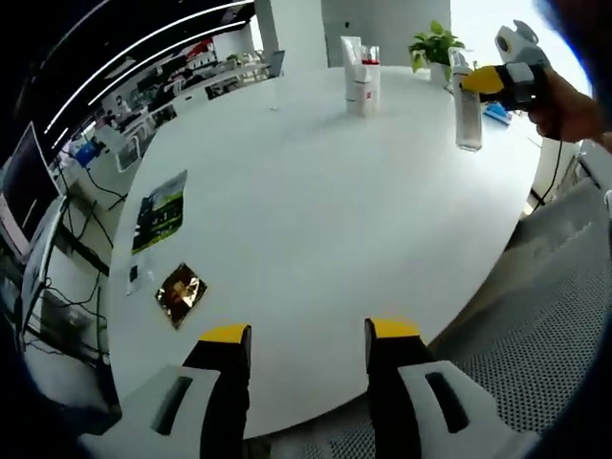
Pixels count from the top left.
The small gold square at pixel [181, 291] — depth, in metres? A rough figure will do. Format: JSON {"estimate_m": 0.19}
What's the z-distance of the round white table at pixel [316, 221] from the camera, in metres? A rough figure will do. Format: JSON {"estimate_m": 0.22}
Find the distance between pixel [359, 162] and the round white table at pixel [316, 221]. Measure in metres. A rough figure will do. Format: JSON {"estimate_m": 0.13}
Given the green leaflet at pixel [160, 210] and pixel [385, 335], return the one closer to the camera. Format: JSON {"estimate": "pixel [385, 335]"}
